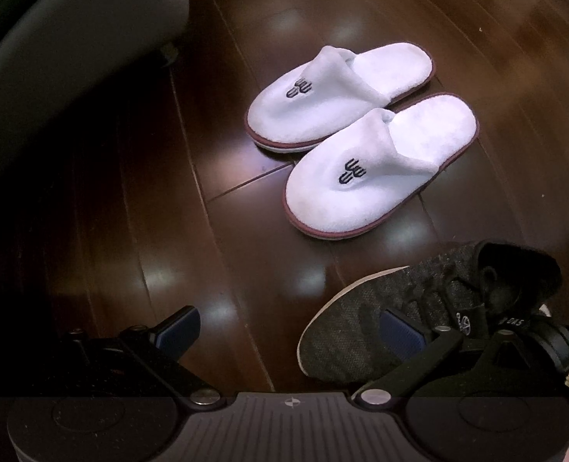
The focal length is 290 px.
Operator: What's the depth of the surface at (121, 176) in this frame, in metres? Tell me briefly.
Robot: The surface at (121, 176) sits 0.39 m from the camera.
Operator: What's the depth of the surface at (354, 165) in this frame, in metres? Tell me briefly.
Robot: The surface at (354, 165) sits 0.28 m from the camera.
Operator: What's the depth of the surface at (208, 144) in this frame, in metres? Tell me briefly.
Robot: The surface at (208, 144) sits 0.36 m from the camera.
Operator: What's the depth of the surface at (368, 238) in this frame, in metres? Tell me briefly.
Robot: The surface at (368, 238) sits 0.31 m from the camera.
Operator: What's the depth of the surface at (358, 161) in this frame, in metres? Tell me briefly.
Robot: The surface at (358, 161) sits 0.27 m from the camera.
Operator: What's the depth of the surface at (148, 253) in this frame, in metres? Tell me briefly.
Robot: The surface at (148, 253) sits 0.35 m from the camera.
